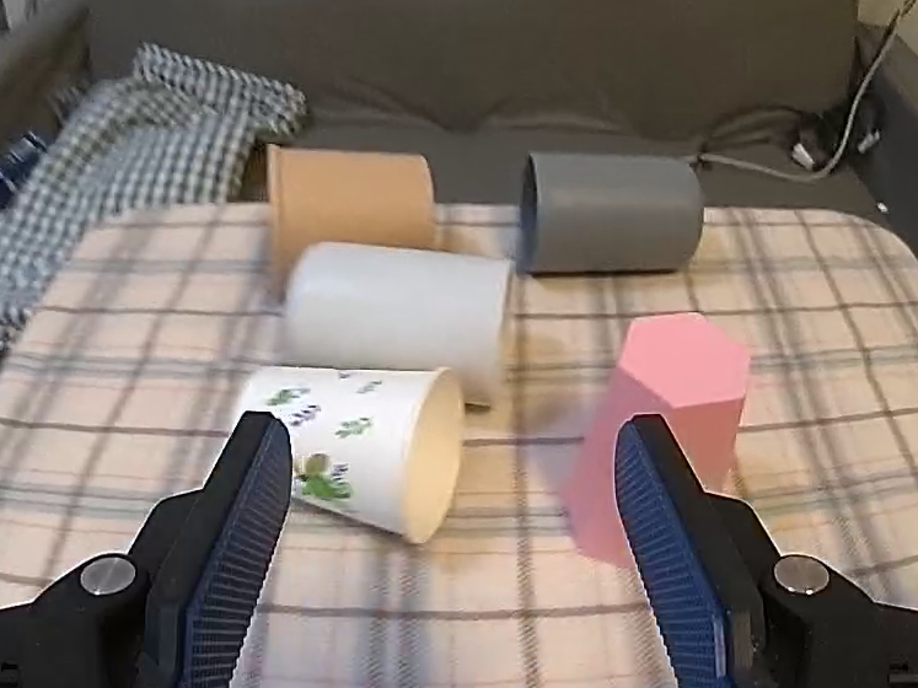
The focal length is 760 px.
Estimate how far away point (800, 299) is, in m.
0.44
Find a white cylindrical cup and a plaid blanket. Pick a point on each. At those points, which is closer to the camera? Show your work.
White cylindrical cup: at (379, 441), depth ~ 27.0 cm
Plaid blanket: at (173, 132), depth ~ 91.2 cm
Compare the depths: 27.0 < 91.2
Closer to the camera: white cylindrical cup
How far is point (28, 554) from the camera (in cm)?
27.7
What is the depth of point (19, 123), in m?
0.93
